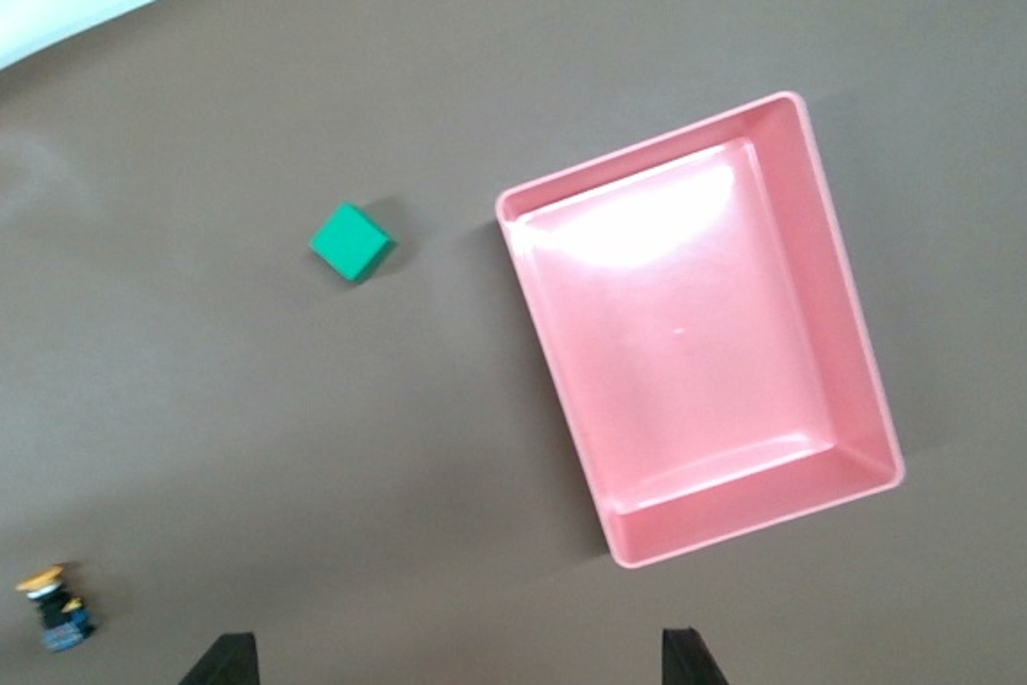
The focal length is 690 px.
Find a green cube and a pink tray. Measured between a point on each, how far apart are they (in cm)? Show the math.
Green cube: at (353, 245), depth ≈ 58.7 cm
Pink tray: at (682, 261), depth ≈ 62.0 cm
Difference in the image plane ≈ 28.9 cm
Depth difference = 62.0 - 58.7 = 3.3 cm
Straight-line distance = sqrt(difference in the image plane^2 + depth difference^2) = sqrt(28.9^2 + 3.3^2) = 29.1 cm
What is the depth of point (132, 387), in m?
0.665
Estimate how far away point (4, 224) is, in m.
0.646
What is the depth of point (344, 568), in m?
0.683
